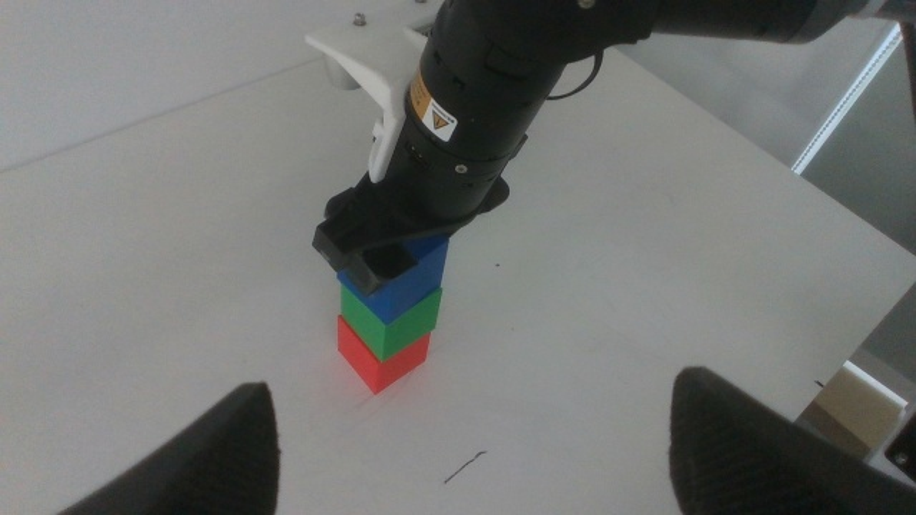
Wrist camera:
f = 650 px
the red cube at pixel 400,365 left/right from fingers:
Left by 4.8 cm
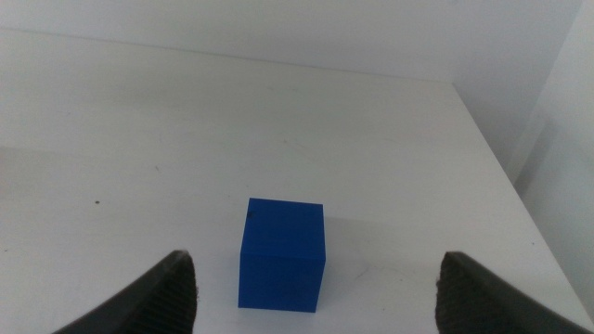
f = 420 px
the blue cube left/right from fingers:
Left by 1.4 cm
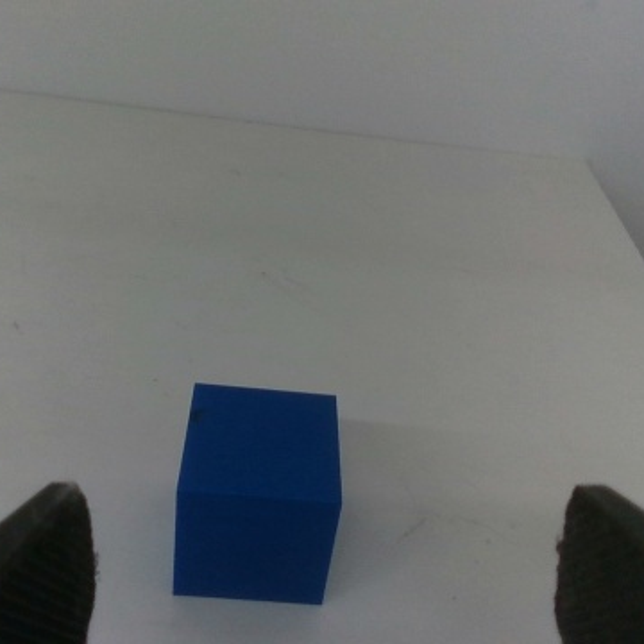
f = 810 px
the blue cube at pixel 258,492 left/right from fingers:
Left by 1.4 cm
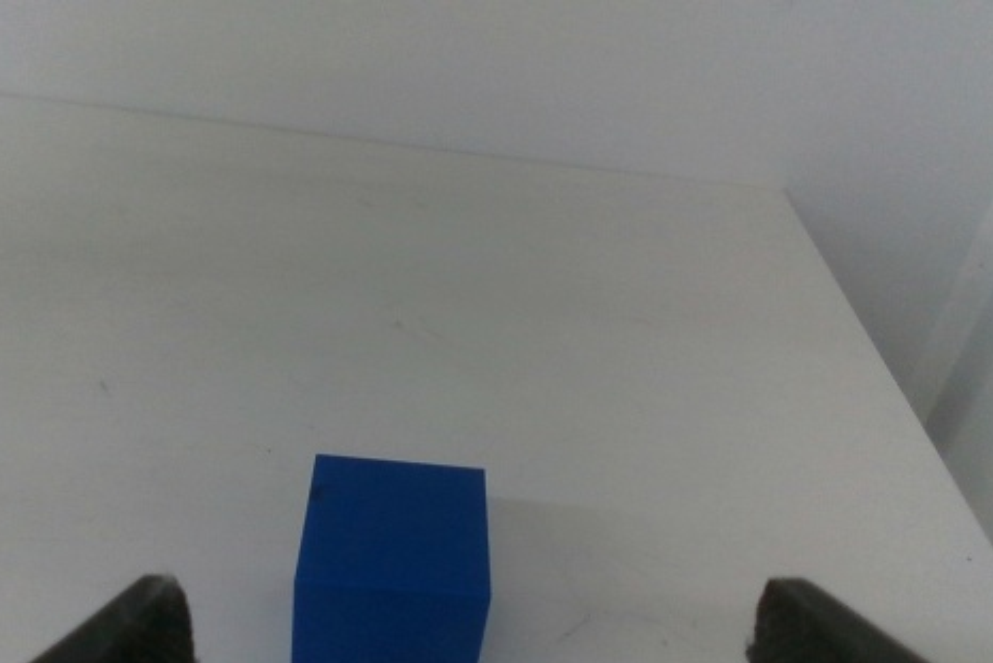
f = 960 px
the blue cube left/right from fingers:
Left by 1.4 cm
